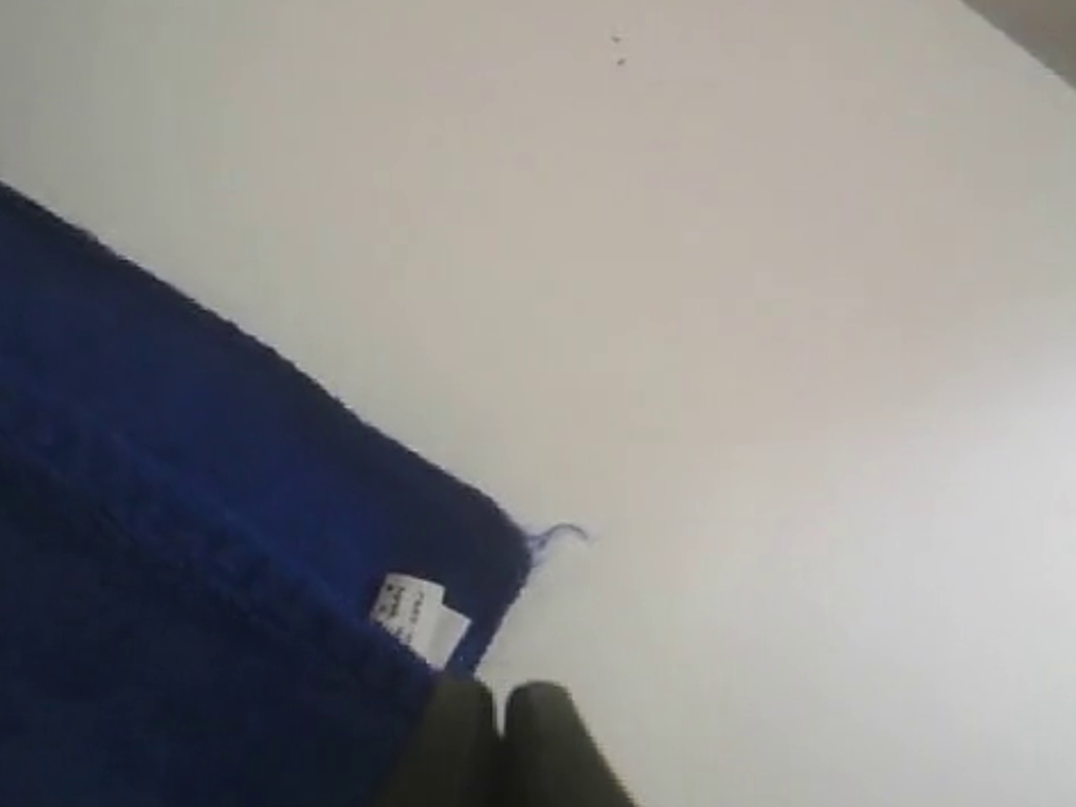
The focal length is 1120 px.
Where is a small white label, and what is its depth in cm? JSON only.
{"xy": [411, 609], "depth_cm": 23.4}
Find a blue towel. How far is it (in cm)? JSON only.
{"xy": [92, 694], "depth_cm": 21.2}
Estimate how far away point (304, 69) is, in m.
0.258
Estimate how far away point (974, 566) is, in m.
0.290
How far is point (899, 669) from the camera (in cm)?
27.6
